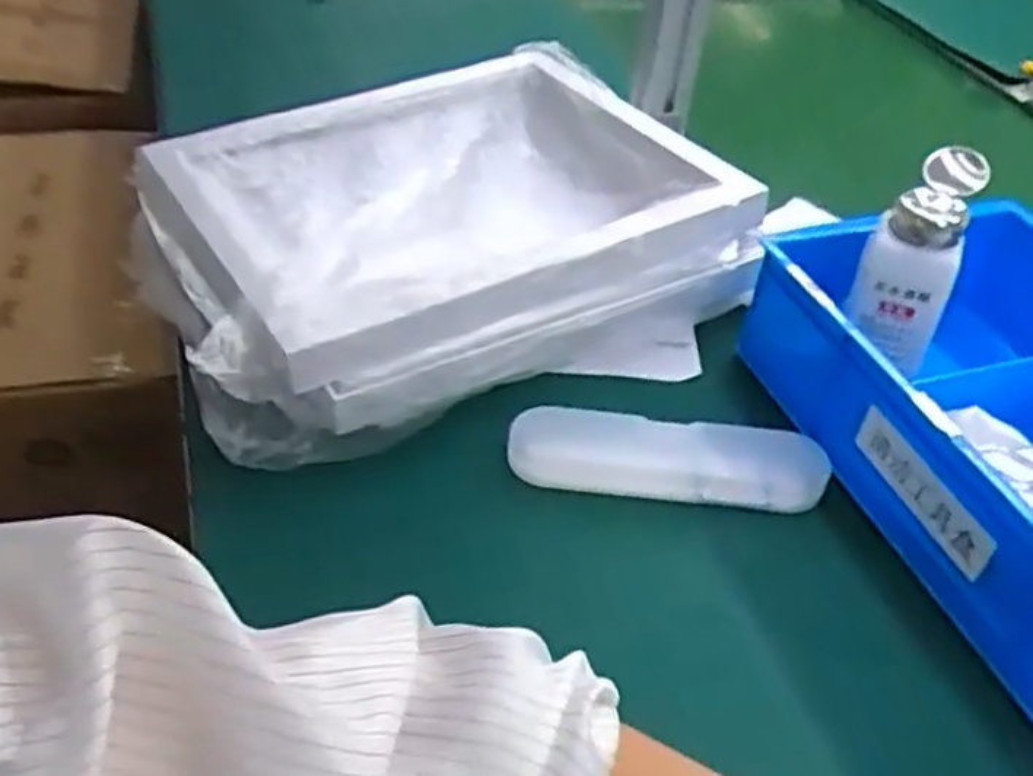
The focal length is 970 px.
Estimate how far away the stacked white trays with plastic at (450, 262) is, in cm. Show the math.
Endpoints: (180, 338), (768, 189)
Physical span ≈ 42.2 cm
Span in pixels = √((768 - 180)² + (338 - 189)²) = 607 px
Distance from the camera = focal length × physical span / span in pixels = 970 × 42.2 / 607 = 67.4 cm
